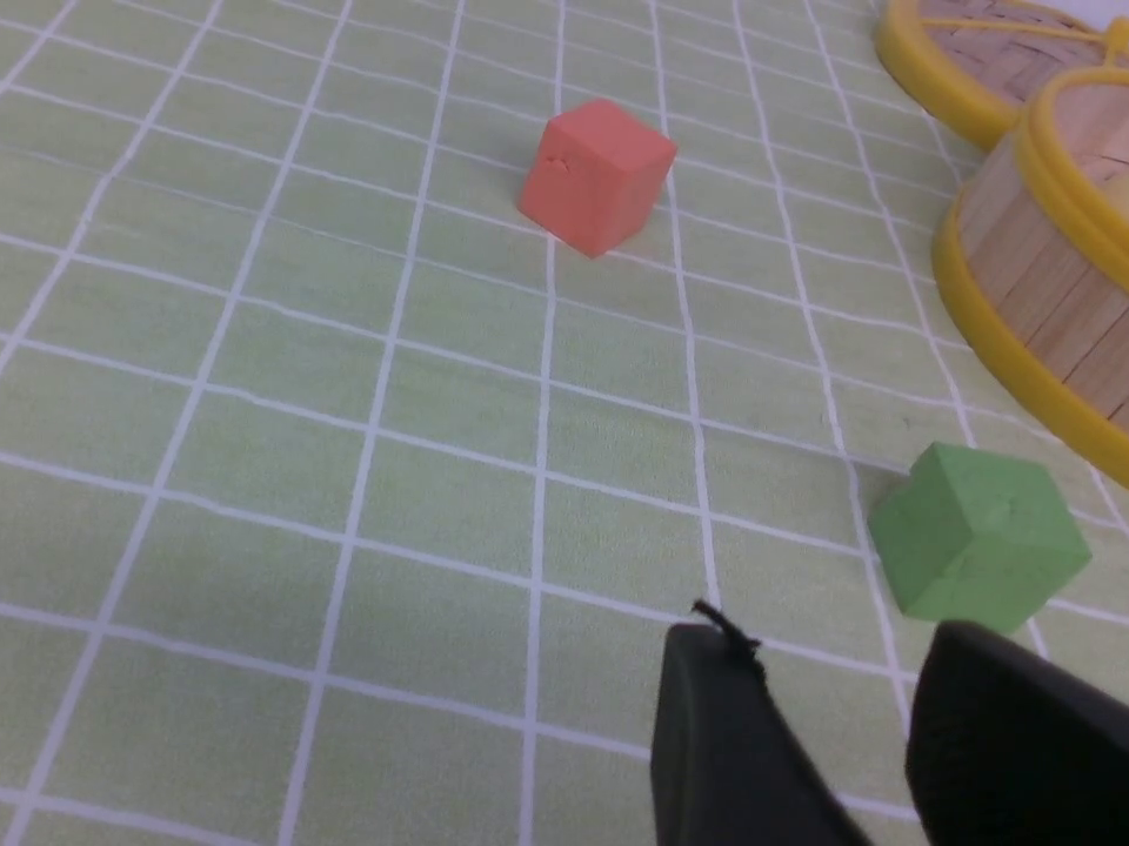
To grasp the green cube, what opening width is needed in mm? 54
